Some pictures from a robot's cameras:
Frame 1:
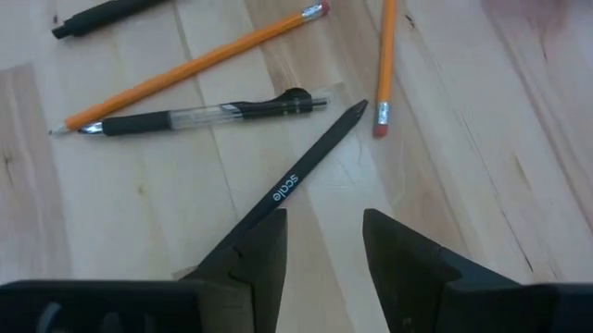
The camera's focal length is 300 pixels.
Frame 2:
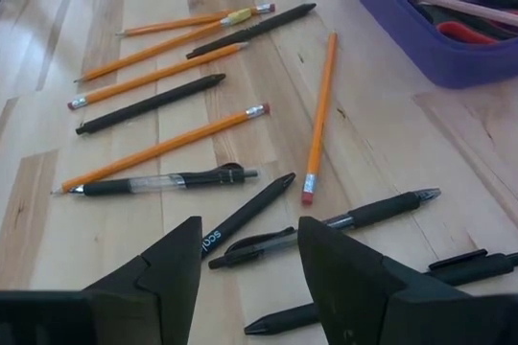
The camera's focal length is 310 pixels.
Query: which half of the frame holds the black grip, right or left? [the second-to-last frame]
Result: Left
